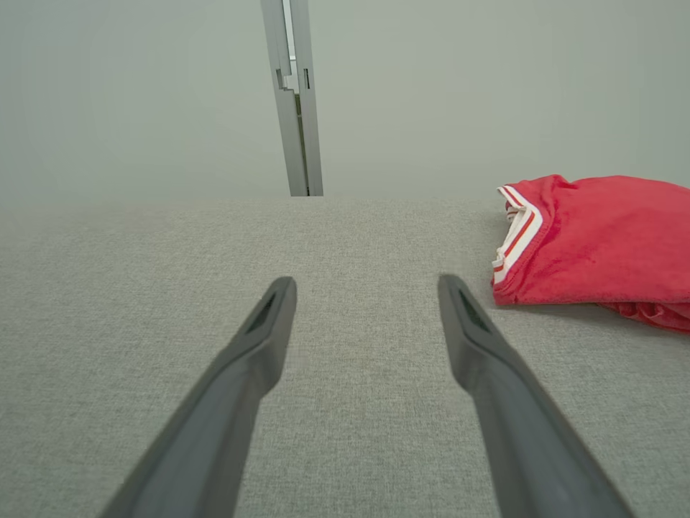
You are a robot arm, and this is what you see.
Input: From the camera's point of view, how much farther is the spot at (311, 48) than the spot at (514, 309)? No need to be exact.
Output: around 15 inches
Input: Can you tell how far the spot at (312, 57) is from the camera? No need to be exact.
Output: around 26 inches
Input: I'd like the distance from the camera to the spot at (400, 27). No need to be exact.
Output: around 25 inches
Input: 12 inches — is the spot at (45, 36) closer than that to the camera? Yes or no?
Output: no
